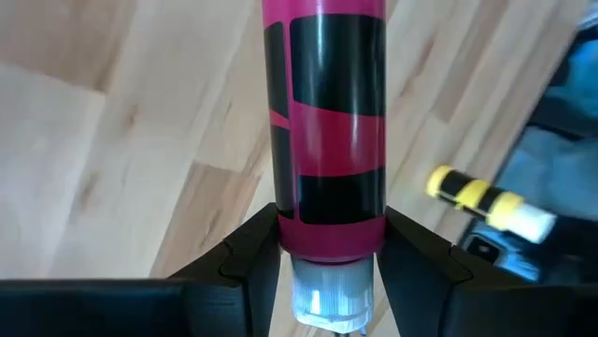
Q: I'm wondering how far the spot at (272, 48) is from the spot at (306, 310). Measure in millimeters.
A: approx. 76 mm
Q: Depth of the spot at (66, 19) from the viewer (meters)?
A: approx. 0.106 m
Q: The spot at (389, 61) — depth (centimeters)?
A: approx. 20.7 cm
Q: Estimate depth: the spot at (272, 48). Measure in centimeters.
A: approx. 8.0 cm
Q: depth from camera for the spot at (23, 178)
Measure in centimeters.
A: approx. 11.6 cm
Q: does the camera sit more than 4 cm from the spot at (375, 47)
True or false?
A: true
